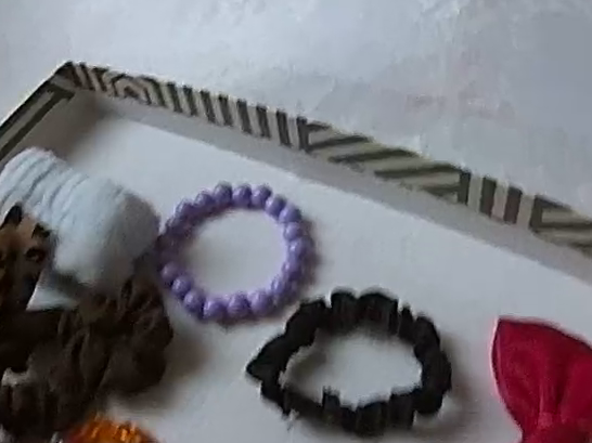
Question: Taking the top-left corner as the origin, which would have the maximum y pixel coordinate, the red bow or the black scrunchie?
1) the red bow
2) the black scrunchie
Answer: 1

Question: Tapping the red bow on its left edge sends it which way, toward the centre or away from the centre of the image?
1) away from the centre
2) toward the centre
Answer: 1

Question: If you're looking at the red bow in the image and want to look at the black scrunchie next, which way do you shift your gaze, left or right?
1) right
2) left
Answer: 2

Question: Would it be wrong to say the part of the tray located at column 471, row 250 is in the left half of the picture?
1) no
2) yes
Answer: 2

